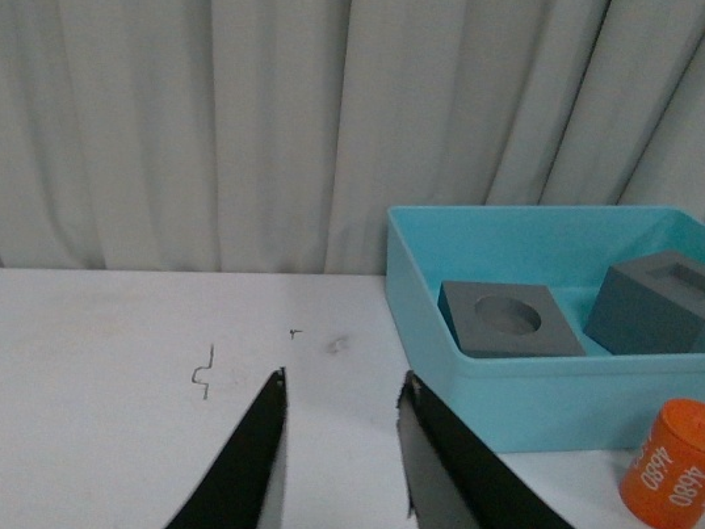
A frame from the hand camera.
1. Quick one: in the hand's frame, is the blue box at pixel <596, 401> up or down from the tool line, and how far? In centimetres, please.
18.9 cm down
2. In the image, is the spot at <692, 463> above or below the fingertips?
below
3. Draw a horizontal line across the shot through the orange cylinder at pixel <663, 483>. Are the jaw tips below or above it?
above
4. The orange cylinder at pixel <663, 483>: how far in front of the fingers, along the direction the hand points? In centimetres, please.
about 13.5 cm
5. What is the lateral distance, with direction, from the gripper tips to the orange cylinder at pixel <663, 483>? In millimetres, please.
228 mm right
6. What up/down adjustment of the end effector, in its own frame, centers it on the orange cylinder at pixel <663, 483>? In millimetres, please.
212 mm down
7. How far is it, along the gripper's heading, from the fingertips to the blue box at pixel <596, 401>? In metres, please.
about 0.183 m
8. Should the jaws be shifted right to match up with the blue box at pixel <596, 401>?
yes
